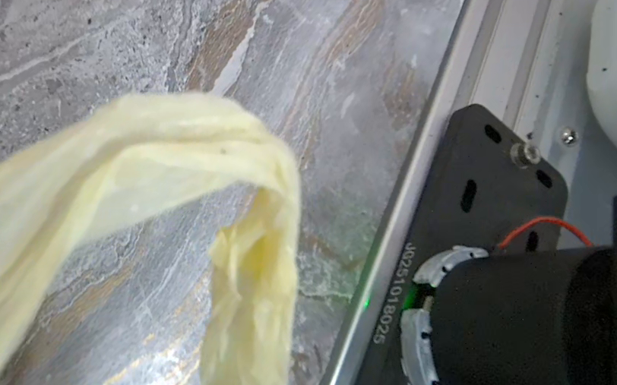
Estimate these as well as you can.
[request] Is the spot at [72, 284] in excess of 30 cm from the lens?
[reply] no
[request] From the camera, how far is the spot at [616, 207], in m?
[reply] around 0.154 m
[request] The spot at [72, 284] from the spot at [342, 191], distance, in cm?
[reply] around 11.7 cm
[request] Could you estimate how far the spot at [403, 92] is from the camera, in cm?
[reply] around 25.8 cm
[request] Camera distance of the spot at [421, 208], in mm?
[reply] around 241 mm
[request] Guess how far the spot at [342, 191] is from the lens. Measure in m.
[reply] around 0.227 m
